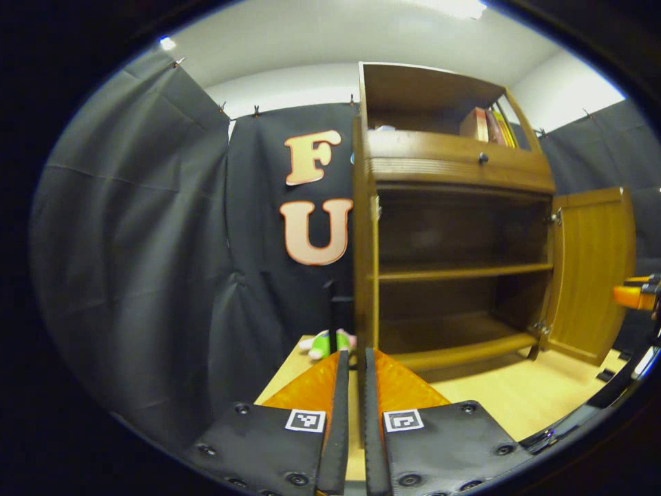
Input: Does the surface at (454, 293) or the surface at (286, 207) sit farther from the camera?
Output: the surface at (286, 207)
Input: Work out which of the surface at (443, 166) and the surface at (407, 317) is closer to the camera.
Output: the surface at (443, 166)
Input: What's the distance to the surface at (256, 395) from the camera position, in mm?
Output: 811 millimeters
Input: Estimate how far from the lens the surface at (246, 100) is. In mm, please.
Output: 1145 millimeters
